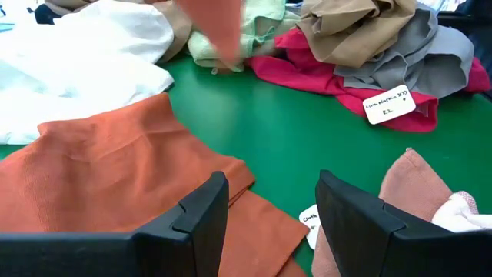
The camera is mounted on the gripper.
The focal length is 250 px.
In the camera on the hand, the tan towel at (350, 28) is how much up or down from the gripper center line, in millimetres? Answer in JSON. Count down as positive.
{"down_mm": -85}
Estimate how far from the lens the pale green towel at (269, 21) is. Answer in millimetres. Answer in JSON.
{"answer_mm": 442}
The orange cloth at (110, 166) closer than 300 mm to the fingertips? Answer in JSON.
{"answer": true}
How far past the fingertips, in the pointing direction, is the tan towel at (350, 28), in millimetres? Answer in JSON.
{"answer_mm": 264}
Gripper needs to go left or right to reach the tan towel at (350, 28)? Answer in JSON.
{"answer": "right"}
